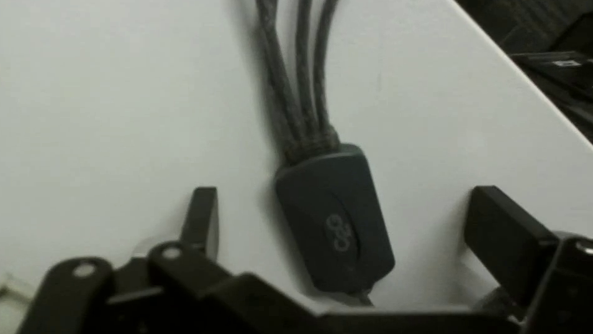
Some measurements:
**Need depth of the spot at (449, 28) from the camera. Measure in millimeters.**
About 129 mm.

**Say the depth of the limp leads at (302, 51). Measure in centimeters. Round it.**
The limp leads at (302, 51) sits about 12 cm away.

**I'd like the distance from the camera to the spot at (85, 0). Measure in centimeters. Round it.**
I'd say 12 cm.

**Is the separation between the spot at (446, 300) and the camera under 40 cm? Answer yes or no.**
yes

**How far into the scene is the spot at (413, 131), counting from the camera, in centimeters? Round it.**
Roughly 14 cm.

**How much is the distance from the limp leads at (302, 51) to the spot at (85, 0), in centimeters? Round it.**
About 6 cm, straight-line.

